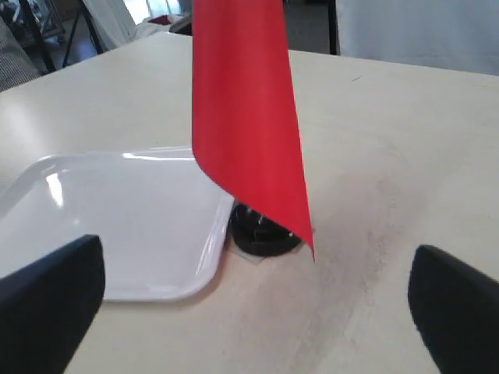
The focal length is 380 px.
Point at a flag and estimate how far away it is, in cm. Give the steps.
Pixel: (245, 117)
Edge pixels: (191, 136), (298, 123)
Apparent span = √((298 − 191)² + (136 − 123)²) = 108 px
Physical span ≈ 5.7 cm
Depth = focal length × physical span / apparent span = 380 × 5.7 / 108 = 20.1 cm
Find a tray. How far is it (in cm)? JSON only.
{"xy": [118, 226], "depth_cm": 37.1}
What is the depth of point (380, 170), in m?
0.387
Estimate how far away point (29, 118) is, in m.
0.628
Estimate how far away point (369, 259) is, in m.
0.297
